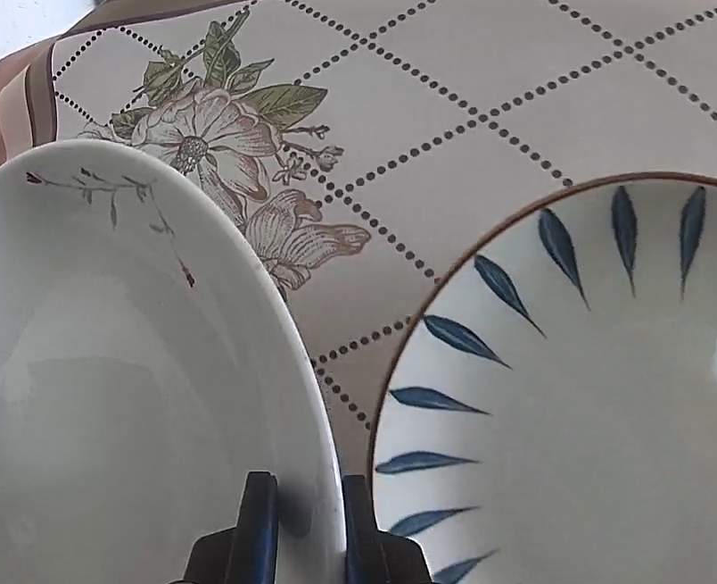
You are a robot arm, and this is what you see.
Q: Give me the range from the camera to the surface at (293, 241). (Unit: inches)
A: Maybe 8.9 inches.
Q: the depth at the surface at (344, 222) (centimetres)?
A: It's roughly 21.6 centimetres from the lens.
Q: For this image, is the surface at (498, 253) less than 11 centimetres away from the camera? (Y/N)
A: N.
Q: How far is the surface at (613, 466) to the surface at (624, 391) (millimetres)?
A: They're about 26 millimetres apart.
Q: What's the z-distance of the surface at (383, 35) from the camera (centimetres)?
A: Its depth is about 21.3 centimetres.
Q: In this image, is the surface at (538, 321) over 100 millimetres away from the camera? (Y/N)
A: Y.
